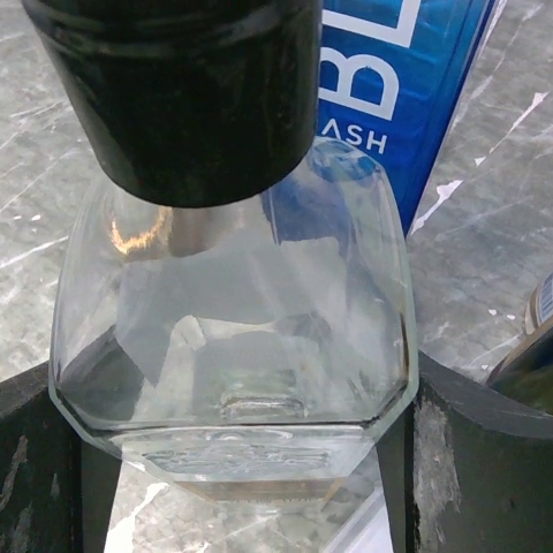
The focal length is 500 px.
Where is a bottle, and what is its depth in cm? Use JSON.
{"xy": [234, 360], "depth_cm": 9.1}
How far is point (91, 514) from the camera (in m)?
0.09
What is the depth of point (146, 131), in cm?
6.6
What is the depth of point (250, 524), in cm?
24.5
